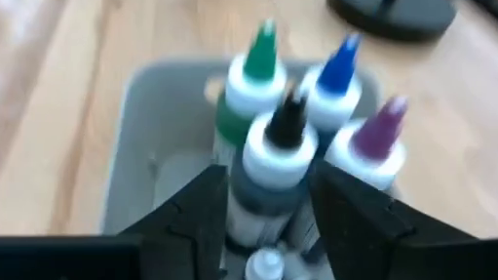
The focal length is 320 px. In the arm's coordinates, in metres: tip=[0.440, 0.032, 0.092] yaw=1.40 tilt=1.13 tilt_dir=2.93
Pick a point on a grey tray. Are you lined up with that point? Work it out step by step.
Grey tray: pixel (136, 126)
Spot straight below the gripper: (257, 220)
Gap right in the image ≈ -0.064 m
Gap up in the image ≈ 0.056 m
Image right, in the arm's axes = (cos(yaw), sin(yaw)) = (cos(1.40), sin(1.40)) = (0.170, 0.985)
Image up, in the arm's axes = (-sin(yaw), cos(yaw)) = (-0.985, 0.170)
Move = gap right × image right + gap up × image up = -0.064 × (0.170, 0.985) + 0.056 × (-0.985, 0.170) = (-0.066, -0.054) m
Target = tip + move = (0.440, 0.032) + (-0.066, -0.054) = (0.374, -0.022) m
Length of the move = √((-0.066)² + (-0.054)²) = 0.085 m
Lined up (within 0.02 m)? 0.085 ≥ 0.02, so no
